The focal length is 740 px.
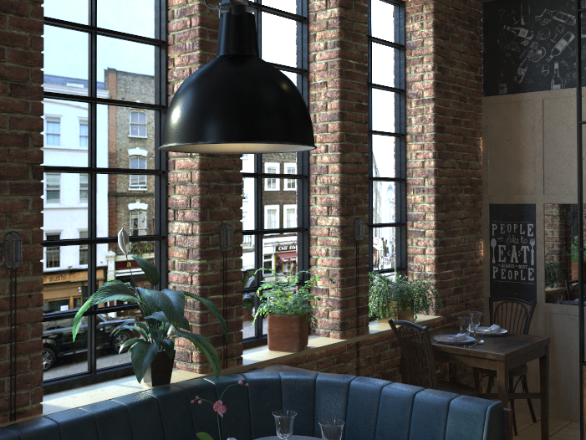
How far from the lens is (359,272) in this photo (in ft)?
15.7

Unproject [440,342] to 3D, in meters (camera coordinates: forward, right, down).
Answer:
(5.07, 0.99, 0.82)

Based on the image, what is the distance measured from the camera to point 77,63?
3.42 m

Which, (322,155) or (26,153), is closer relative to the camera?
(26,153)

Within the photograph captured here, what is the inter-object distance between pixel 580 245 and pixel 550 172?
6.52ft

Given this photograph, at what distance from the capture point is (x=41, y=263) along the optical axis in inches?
117

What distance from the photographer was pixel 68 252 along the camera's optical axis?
11.2 ft

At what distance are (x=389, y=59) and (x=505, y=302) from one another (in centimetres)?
211

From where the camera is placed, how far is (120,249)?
12.0ft

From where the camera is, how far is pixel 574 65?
18.8 ft

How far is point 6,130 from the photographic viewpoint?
9.34 feet

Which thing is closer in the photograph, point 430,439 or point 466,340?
point 430,439

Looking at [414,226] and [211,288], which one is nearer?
[211,288]

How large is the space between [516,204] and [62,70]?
3.95m

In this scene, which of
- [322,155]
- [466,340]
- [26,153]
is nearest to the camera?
[26,153]

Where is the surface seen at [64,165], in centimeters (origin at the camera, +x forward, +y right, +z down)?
(338, -107, -26)

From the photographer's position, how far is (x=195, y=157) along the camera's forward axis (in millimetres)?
3713

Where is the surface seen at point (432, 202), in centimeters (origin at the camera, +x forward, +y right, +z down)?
(560, 104, -13)

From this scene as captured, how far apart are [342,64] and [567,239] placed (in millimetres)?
2400

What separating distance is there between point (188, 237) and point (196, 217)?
0.12 metres

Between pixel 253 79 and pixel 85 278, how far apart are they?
1.67m

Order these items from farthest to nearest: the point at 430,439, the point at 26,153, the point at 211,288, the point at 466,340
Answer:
the point at 466,340
the point at 211,288
the point at 430,439
the point at 26,153

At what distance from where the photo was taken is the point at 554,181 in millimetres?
5833
